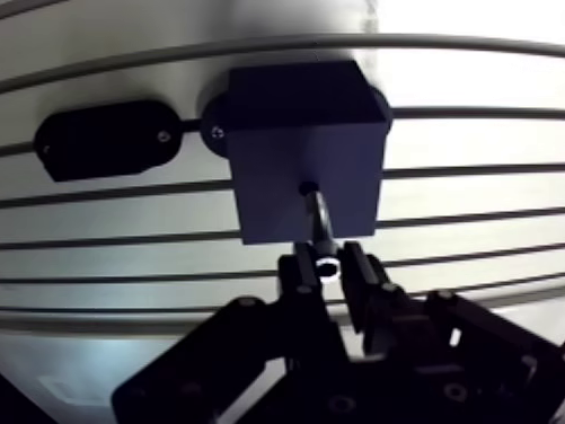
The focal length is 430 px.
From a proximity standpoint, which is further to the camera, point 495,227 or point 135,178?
point 495,227

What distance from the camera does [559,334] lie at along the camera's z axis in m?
0.471

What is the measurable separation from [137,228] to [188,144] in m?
0.091

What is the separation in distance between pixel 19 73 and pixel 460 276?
1.319 feet

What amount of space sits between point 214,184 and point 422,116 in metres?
0.150

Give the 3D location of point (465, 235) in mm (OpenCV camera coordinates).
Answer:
(157, 19, 349)

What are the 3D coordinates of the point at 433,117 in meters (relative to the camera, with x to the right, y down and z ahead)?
(0.101, -0.062, 0.270)

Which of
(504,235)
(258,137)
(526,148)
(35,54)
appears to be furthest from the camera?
(504,235)

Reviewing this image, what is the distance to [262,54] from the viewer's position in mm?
236

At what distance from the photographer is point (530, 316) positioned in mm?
433

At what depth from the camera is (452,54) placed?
0.237 meters

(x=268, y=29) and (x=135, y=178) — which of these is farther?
(x=135, y=178)

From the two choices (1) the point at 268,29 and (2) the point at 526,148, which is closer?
(1) the point at 268,29

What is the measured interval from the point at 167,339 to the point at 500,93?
372 millimetres

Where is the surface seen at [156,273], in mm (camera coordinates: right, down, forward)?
(-109, 53, 361)

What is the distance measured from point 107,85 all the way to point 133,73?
0.062 feet

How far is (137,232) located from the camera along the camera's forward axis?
0.328 meters

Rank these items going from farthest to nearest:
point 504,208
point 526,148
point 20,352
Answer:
point 20,352 → point 504,208 → point 526,148

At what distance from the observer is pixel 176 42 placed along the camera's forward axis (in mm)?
225

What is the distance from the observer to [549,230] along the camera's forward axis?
352mm

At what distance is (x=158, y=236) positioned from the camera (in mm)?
338

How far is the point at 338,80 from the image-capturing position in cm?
22.2

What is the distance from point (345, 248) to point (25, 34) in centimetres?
21.8
